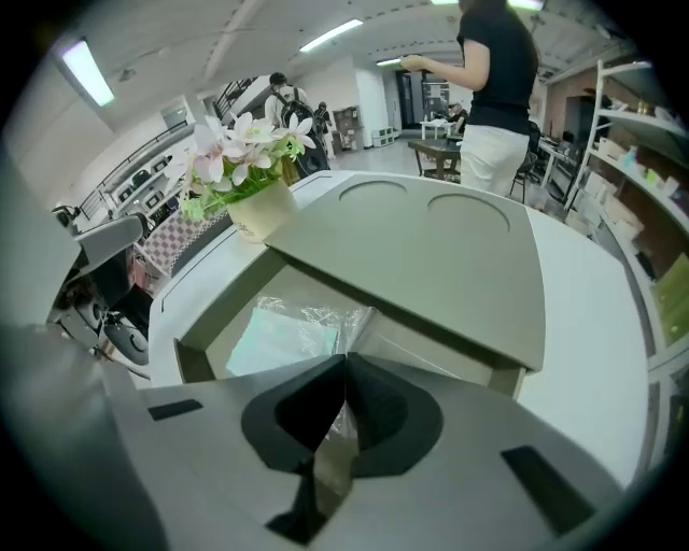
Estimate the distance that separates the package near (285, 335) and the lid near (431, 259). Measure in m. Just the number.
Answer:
0.12
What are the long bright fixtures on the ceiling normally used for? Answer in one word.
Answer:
Lighting
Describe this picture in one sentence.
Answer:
A gripper with dark fingers is held over a partly open grey-green box on a white table with a pot of flowers, in a busy indoor workspace with people in the background.
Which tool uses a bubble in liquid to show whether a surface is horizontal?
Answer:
A spirit level
